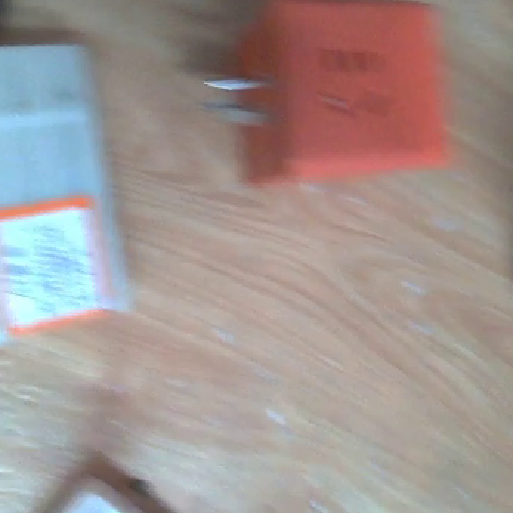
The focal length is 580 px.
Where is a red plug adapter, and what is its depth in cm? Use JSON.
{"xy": [337, 86], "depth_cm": 18.8}
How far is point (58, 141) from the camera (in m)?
0.199
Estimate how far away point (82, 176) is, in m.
0.201
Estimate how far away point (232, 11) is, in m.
0.242
